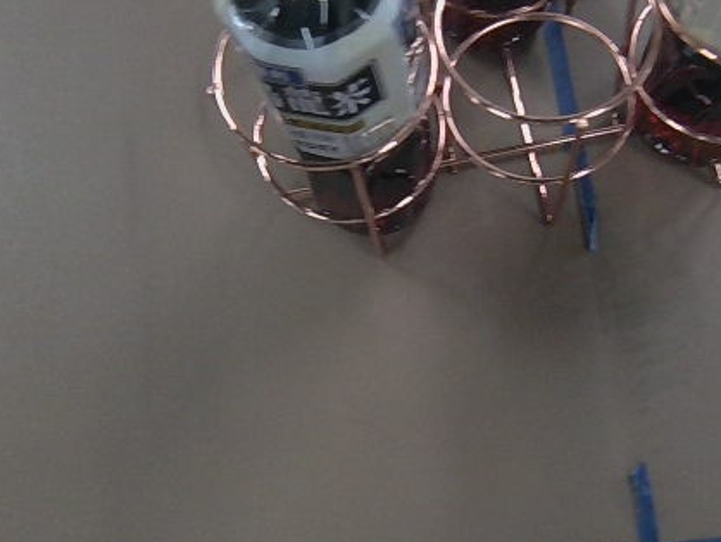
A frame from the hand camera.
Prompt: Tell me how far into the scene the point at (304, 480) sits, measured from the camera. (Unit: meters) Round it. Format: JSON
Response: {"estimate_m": 0.38}

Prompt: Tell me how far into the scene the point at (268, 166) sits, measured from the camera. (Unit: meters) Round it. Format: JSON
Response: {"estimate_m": 0.43}

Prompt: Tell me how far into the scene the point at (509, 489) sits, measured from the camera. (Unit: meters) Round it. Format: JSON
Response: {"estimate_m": 0.37}

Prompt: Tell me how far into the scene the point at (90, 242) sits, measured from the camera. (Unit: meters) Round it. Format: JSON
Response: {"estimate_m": 0.43}

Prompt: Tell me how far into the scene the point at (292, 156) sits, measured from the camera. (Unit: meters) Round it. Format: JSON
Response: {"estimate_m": 0.43}

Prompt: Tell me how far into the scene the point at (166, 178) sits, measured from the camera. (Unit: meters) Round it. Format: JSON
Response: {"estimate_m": 0.44}

